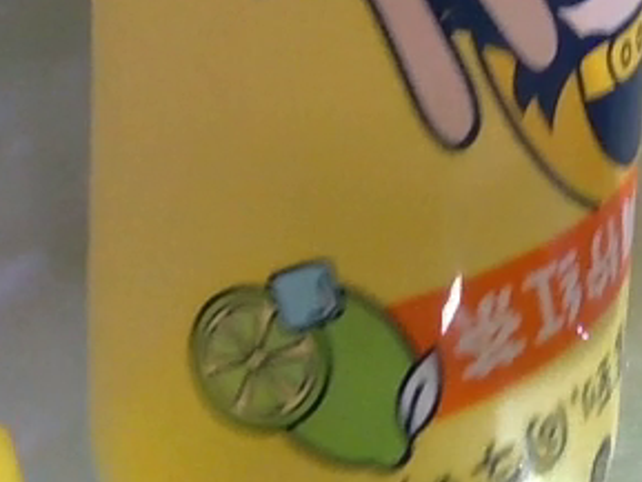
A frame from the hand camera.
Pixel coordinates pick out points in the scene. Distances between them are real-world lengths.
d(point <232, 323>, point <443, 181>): 2.2 cm
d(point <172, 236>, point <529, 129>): 3.3 cm
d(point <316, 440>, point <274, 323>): 1.1 cm
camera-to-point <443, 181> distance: 7.5 cm
